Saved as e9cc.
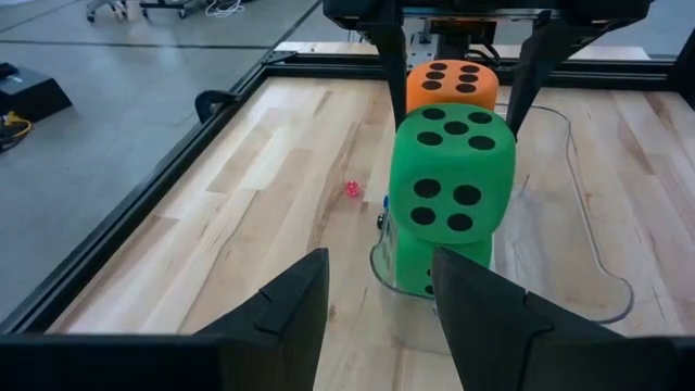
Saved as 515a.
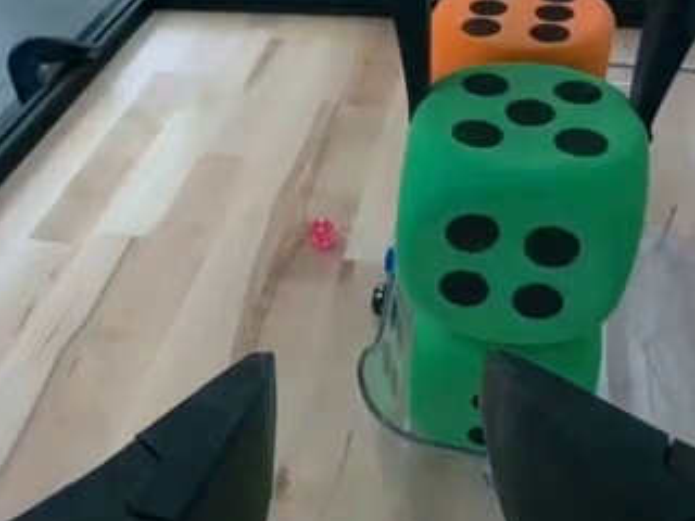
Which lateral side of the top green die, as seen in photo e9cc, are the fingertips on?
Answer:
left
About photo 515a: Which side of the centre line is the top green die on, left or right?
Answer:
right
